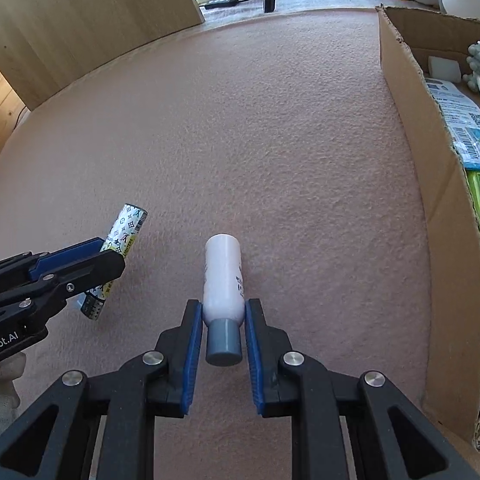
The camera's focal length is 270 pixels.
the small white bottle at (223, 280) how wide
(in inches)
Answer: Measured across, the small white bottle at (223, 280) comes to 0.8 in.
Quick check: how far is the small white bottle at (223, 280) from the open cardboard box at (432, 181)? (in inches)
Answer: The vector from the small white bottle at (223, 280) to the open cardboard box at (432, 181) has a length of 4.7 in.
